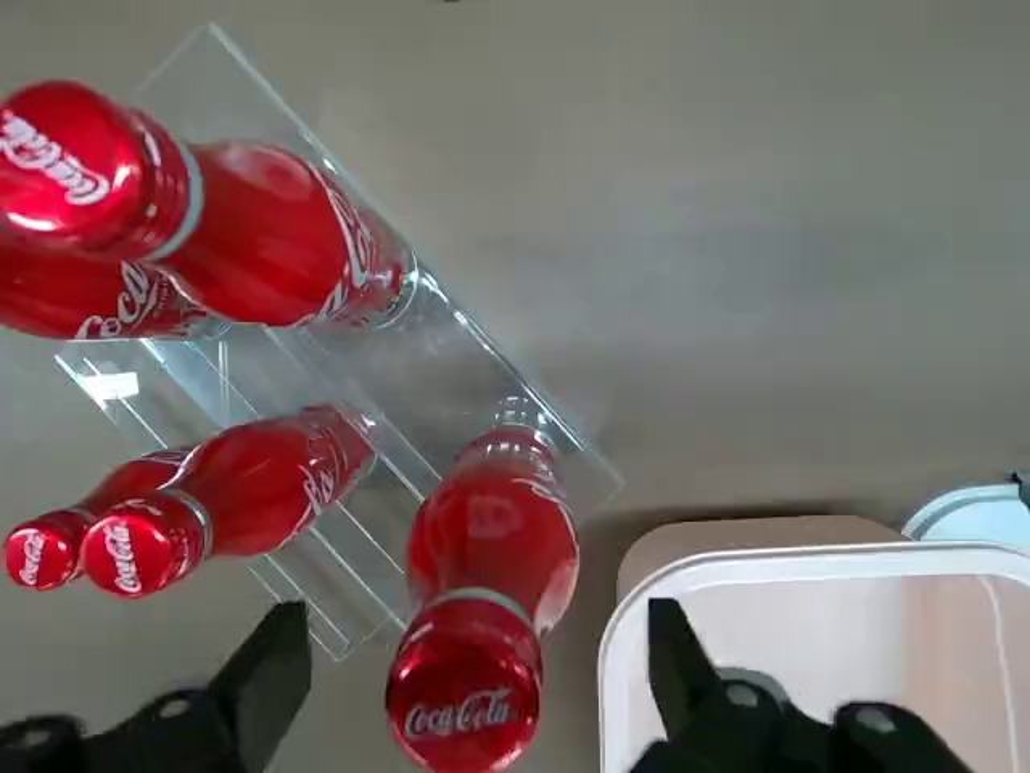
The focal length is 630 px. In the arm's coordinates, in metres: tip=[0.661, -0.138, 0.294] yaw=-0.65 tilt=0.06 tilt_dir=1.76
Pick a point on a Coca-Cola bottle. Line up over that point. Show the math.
Coca-Cola bottle: at (483, 596)
Going straight down, the gripper lands at: (482, 607)
Offset right in the image ≈ 0.004 m
Offset up in the image ≈ 0.015 m
Image right, in the arm's axes = (cos(yaw), sin(yaw)) = (cos(-0.65), sin(-0.65)) = (0.796, -0.605)
Image up, in the arm's axes = (-sin(yaw), cos(yaw)) = (0.605, 0.796)
Move = offset right × image right + offset up × image up = 0.004 × (0.796, -0.605) + 0.015 × (0.605, 0.796) = (0.012, 0.010) m
New position = tip + move = (0.661, -0.138) + (0.012, 0.010) = (0.673, -0.128) m
Length of the move = √(0.012² + 0.010²) = 0.016 m
Lined up already (within 0.02 m)? 0.016 < 0.02, so yes
